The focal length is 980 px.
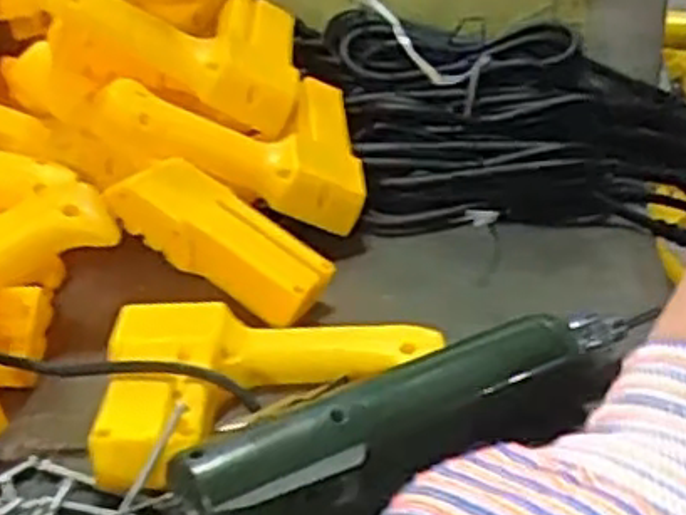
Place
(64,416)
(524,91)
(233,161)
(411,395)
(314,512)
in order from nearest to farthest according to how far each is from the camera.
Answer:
(314,512) < (411,395) < (64,416) < (233,161) < (524,91)

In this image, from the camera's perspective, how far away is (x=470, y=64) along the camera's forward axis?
0.661m

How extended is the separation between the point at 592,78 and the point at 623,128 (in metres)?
0.054

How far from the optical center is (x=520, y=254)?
56.5 cm

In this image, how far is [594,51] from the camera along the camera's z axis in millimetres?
709

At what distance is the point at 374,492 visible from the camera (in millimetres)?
368

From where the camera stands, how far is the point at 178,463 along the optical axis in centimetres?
34.6

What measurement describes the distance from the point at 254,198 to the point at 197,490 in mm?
246

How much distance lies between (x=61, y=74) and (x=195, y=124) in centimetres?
10.2

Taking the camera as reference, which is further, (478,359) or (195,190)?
(195,190)

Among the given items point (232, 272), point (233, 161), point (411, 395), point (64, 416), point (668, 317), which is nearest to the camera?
point (668, 317)

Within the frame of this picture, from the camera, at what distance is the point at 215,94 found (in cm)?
56.7

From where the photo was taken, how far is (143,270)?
20.43 inches

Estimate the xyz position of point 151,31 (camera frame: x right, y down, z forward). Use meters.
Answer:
(-0.108, -0.129, 0.565)

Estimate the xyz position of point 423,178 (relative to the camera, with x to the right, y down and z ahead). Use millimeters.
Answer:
(51, -49, 613)

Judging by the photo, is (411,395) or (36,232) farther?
(36,232)

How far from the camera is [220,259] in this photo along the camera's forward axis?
1.638 ft

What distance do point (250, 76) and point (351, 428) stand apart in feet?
0.887

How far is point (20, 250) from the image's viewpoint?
495 millimetres

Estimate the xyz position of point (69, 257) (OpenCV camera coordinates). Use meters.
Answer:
(-0.142, 0.000, 0.521)

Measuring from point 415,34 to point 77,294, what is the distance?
11.32 inches

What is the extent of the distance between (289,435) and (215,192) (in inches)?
8.15

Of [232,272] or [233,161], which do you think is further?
[233,161]
